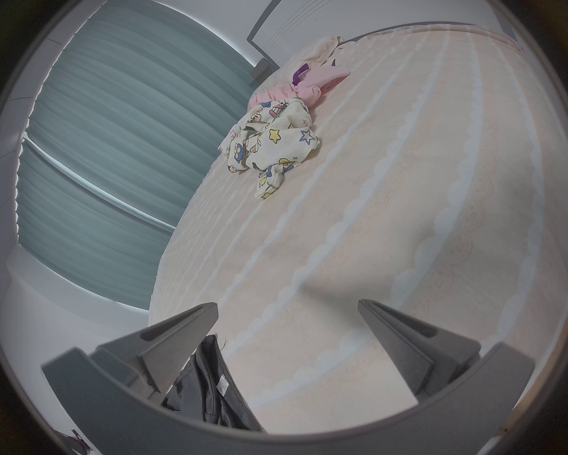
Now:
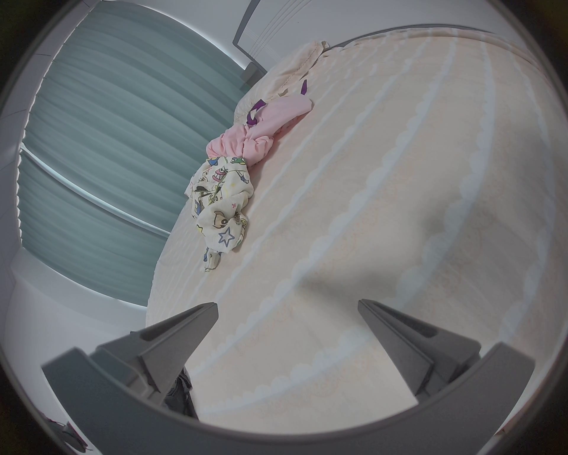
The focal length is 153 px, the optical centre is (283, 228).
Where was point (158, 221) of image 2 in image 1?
[163, 215]
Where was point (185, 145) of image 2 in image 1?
[194, 136]
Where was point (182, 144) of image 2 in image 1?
[192, 135]
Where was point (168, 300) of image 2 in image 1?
[185, 275]
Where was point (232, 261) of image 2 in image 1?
[309, 166]
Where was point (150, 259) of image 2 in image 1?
[153, 257]
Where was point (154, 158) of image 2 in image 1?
[163, 149]
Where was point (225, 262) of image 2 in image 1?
[295, 174]
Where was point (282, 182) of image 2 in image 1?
[348, 106]
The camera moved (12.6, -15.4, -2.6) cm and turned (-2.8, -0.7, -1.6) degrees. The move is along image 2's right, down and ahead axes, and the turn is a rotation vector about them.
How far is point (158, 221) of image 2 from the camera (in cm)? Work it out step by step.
Same point in image 1: (163, 215)
Lens distortion: too large to triangulate
Estimated depth ≈ 135.9 cm
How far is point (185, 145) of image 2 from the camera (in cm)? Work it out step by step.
Same point in image 1: (194, 136)
Lens distortion: too large to triangulate
Estimated depth ≈ 113.7 cm
